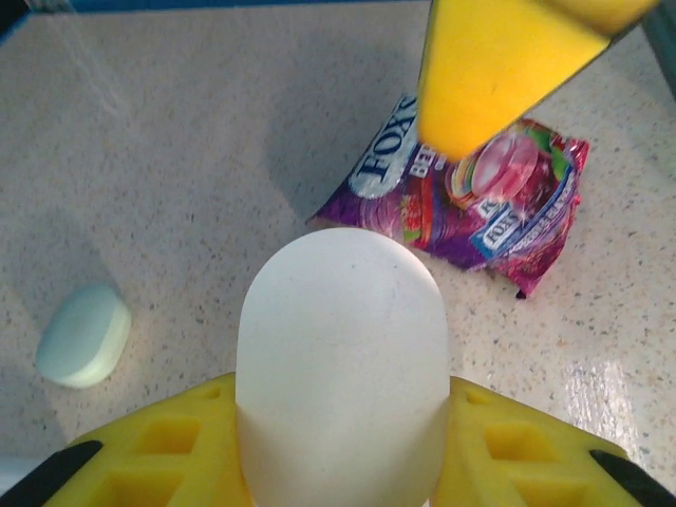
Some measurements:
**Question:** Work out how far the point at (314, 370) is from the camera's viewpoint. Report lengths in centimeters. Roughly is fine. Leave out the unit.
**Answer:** 7

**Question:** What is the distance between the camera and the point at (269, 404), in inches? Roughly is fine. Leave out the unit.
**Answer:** 3

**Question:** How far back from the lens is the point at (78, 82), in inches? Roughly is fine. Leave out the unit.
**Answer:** 17

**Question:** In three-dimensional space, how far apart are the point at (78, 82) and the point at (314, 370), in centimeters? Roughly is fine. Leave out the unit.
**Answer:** 49

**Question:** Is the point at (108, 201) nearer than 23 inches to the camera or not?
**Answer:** Yep

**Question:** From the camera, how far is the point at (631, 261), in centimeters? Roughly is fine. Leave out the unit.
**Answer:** 24

